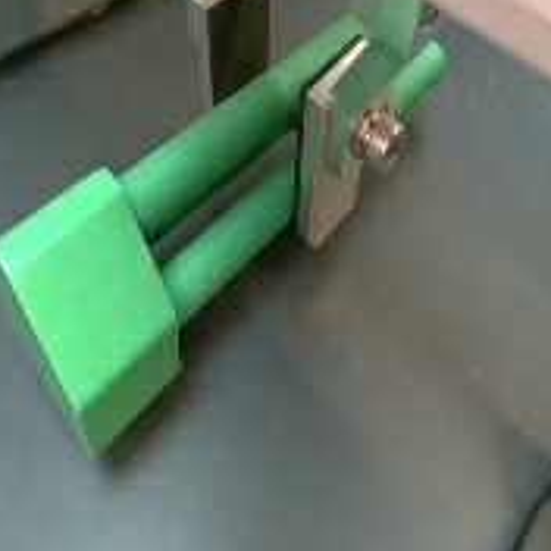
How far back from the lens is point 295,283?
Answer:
Depth: 148 mm.
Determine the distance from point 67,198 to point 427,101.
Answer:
That's roughly 141 mm.
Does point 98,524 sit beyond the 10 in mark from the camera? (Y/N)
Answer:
N.
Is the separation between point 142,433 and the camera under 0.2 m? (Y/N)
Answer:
Y.
